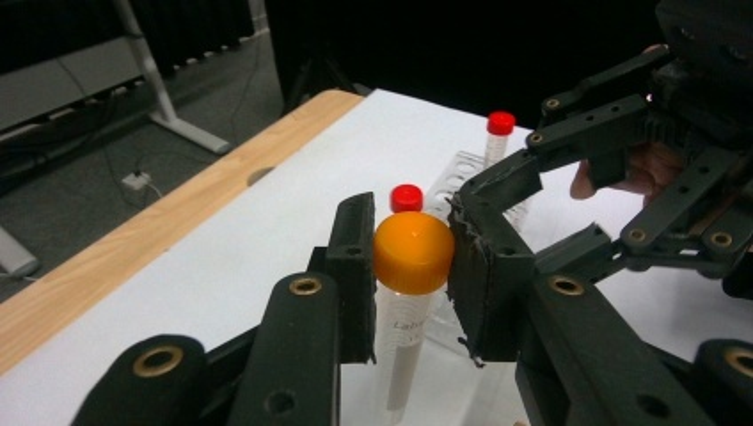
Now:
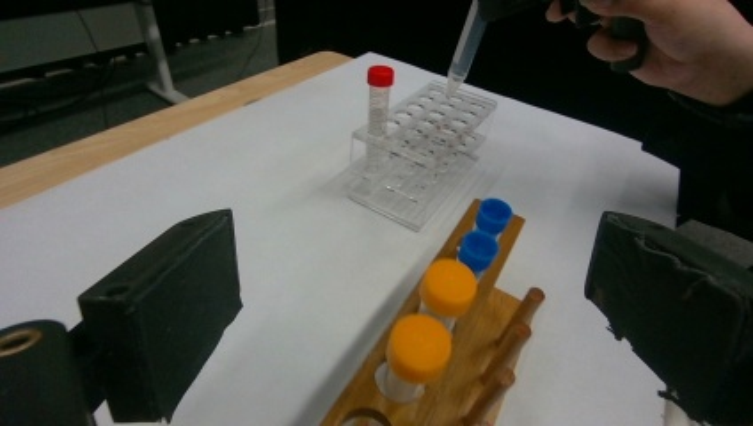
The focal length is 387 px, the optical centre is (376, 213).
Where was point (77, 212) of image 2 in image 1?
[72, 378]
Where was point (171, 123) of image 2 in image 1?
[171, 217]
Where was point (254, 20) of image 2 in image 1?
[249, 31]
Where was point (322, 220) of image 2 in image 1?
hidden
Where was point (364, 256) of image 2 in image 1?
[409, 405]
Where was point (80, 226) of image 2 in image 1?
[77, 401]
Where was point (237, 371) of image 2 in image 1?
out of view
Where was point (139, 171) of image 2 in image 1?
[139, 304]
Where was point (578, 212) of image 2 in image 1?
[651, 297]
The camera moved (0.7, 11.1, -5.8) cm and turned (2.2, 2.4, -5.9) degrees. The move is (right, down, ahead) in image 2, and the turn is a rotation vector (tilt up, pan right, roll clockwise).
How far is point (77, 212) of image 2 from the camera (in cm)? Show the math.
Match in image 1: (72, 378)
Lens distortion: small
With the camera's turn undone = (72, 378) rotated by (-2.2, -2.4, 5.9) degrees = (22, 367)
Disparity in y = 367 - 212 = 155 px
Pixels from centre = 367 - 213 = 154 px
Depth = (focal length * move down - pixels from centre * move ahead) / disparity = (387 * 11.1 - 154 * (-5.8)) / 155 = (4295.7 - (-893.2)) / 155 = 5188.9 / 155 = 33.5 cm
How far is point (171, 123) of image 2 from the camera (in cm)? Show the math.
Match in image 1: (171, 217)
Lens distortion: small
With the camera's turn undone = (171, 217) rotated by (-2.2, -2.4, 5.9) degrees = (150, 210)
Disparity in y = 210 - 123 = 87 px
Pixels from centre = 210 - 213 = -3 px
Depth = (focal length * move down - pixels from centre * move ahead) / disparity = (387 * 11.1 - (-3) * (-5.8)) / 87 = (4295.7 - 17.4) / 87 = 4278.3 / 87 = 49.2 cm
